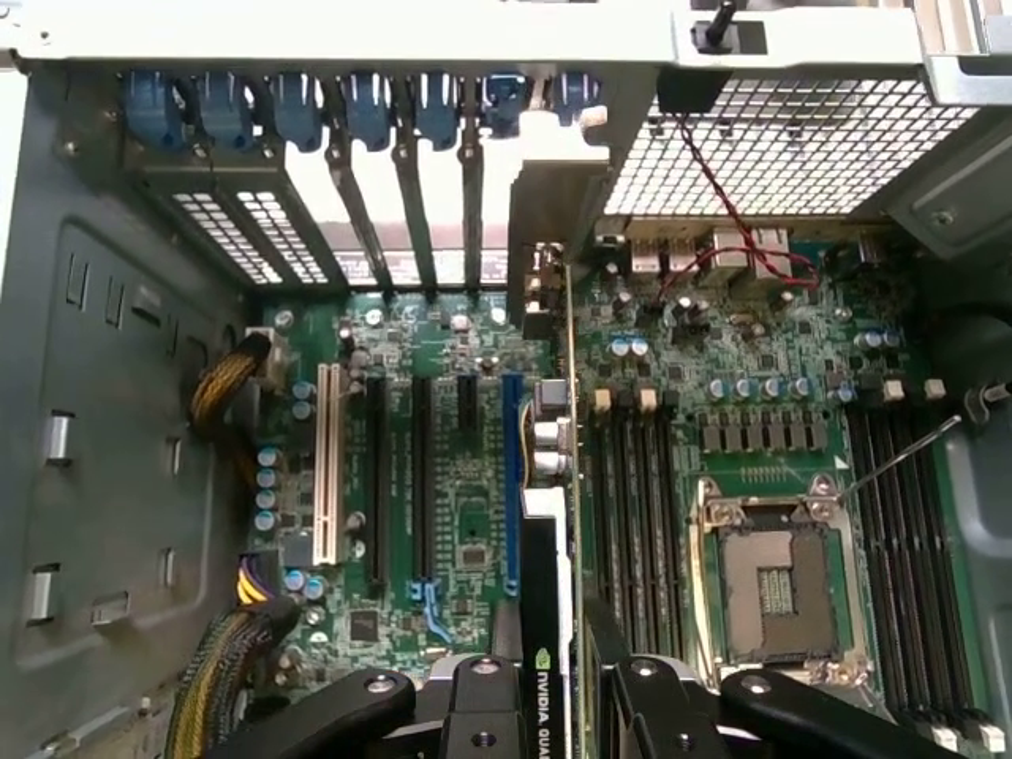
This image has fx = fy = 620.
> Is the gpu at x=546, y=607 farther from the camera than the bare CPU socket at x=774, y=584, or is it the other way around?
The bare CPU socket.
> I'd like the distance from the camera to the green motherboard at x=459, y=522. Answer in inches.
10.9 inches.
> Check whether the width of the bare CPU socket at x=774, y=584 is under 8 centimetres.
Yes.
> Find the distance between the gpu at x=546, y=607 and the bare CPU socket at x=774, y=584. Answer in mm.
199 millimetres.
